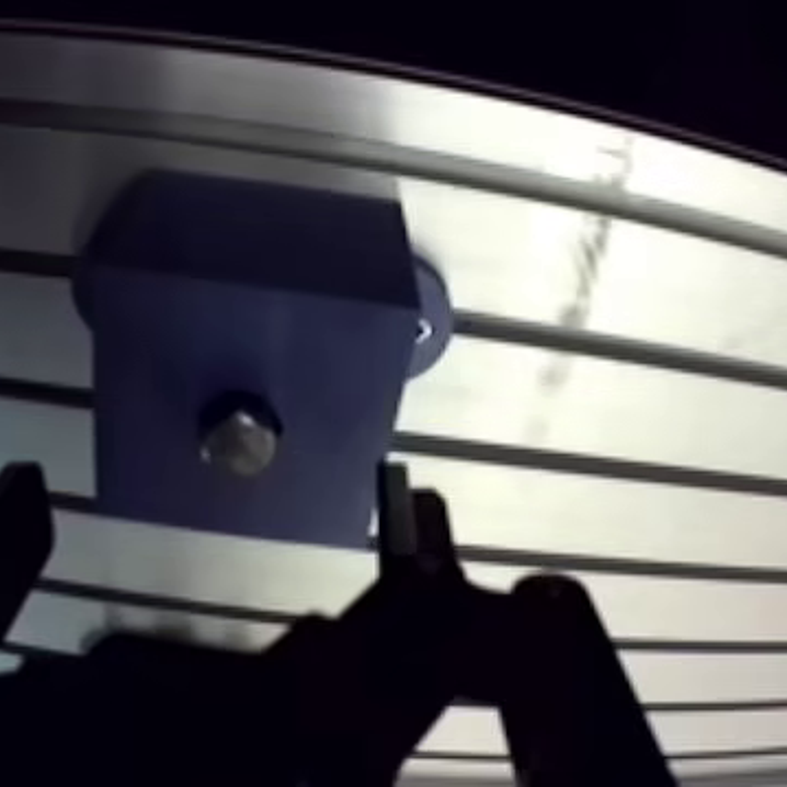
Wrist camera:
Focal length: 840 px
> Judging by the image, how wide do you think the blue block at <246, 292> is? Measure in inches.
2.9 inches
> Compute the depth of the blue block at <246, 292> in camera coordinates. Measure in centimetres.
18.5 centimetres
